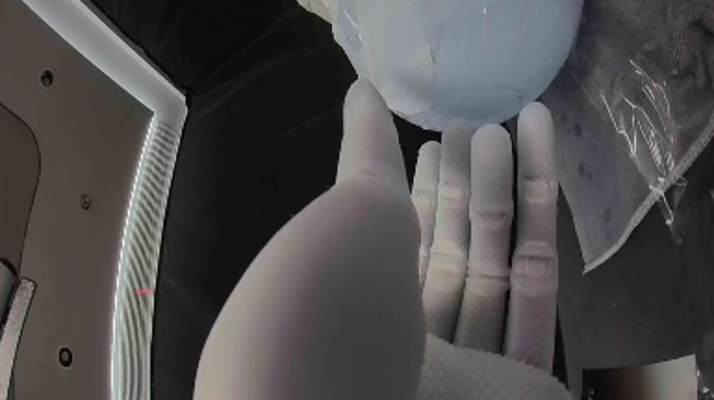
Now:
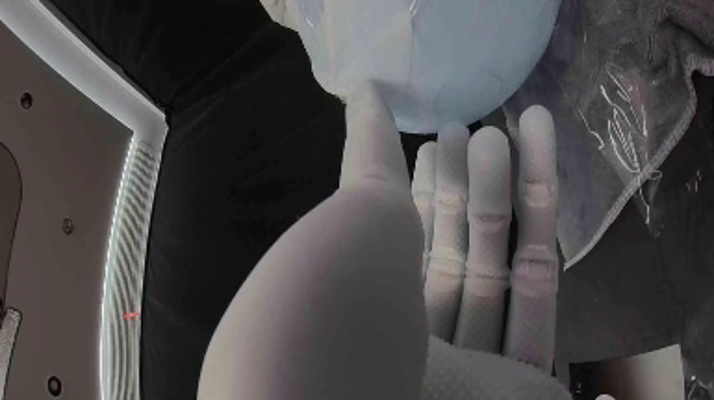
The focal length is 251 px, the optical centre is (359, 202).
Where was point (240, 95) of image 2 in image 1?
[261, 80]
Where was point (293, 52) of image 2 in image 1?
[316, 40]
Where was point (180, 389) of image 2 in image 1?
[191, 367]
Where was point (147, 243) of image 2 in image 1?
[164, 222]
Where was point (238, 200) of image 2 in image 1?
[256, 184]
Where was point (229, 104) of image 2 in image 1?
[249, 89]
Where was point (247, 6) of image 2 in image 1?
out of view
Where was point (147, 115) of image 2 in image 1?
[167, 97]
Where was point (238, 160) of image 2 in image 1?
[257, 144]
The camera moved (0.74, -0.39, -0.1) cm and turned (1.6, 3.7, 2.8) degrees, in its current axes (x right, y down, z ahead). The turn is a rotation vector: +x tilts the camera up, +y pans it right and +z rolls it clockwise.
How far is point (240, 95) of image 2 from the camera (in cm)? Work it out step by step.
Match in image 1: (261, 80)
Lens distortion: too large to triangulate
Depth by eye ≈ 119.4 cm
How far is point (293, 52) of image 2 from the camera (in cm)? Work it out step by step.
Match in image 1: (316, 40)
Lens distortion: too large to triangulate
Depth by eye ≈ 110.9 cm
